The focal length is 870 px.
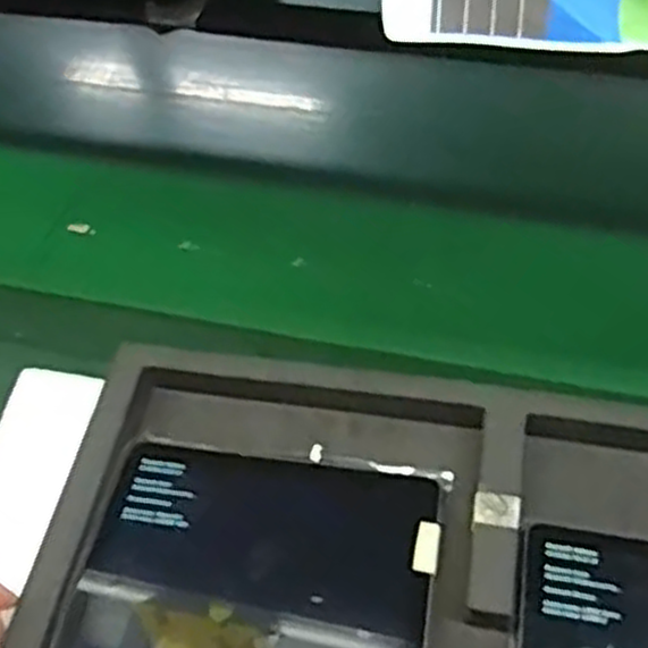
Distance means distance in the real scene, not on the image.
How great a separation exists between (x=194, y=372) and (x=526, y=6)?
308mm

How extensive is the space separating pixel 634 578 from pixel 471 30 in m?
0.284

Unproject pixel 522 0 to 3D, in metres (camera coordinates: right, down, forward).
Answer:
(0.058, -0.095, 0.247)

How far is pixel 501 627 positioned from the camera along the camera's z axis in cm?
41.4

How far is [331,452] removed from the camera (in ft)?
1.574

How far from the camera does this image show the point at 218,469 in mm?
461

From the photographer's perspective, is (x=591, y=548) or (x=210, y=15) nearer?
(x=591, y=548)

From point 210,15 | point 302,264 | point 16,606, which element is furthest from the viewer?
point 210,15

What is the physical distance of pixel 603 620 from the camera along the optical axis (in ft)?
1.343

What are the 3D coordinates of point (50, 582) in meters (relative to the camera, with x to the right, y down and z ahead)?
(-0.128, 0.120, 0.424)

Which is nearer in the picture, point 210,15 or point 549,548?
point 549,548

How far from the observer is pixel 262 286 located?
57.9 cm

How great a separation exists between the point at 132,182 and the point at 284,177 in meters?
0.112

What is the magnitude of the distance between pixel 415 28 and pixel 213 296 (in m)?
0.345

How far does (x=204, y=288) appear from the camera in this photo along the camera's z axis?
58.2cm

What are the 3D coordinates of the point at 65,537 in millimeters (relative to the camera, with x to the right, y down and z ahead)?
(-125, 102, 436)

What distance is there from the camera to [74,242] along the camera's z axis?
60.5 cm

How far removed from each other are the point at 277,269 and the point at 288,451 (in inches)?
5.92

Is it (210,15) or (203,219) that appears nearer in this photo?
(203,219)

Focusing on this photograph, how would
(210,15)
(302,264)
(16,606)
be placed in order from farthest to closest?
1. (210,15)
2. (302,264)
3. (16,606)

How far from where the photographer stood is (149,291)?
0.581 metres

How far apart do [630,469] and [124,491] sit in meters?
0.266

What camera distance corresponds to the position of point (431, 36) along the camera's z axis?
0.849 feet
